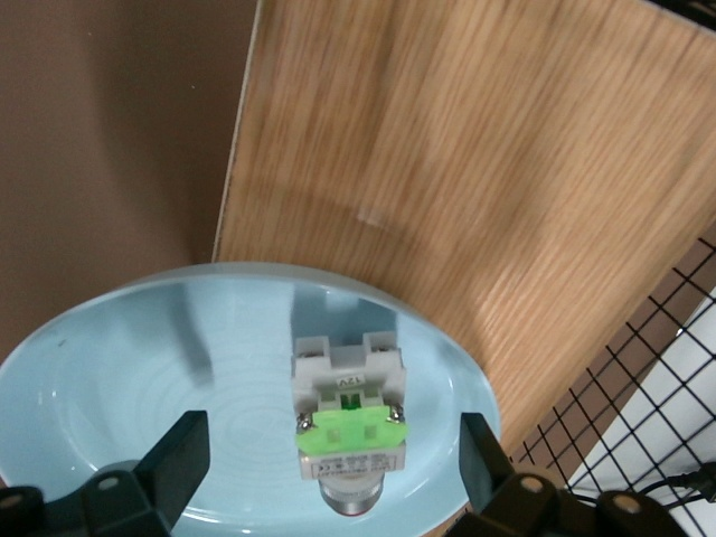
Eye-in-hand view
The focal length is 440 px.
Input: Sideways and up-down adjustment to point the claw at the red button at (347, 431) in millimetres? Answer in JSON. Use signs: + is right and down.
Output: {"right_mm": 6, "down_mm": -14}
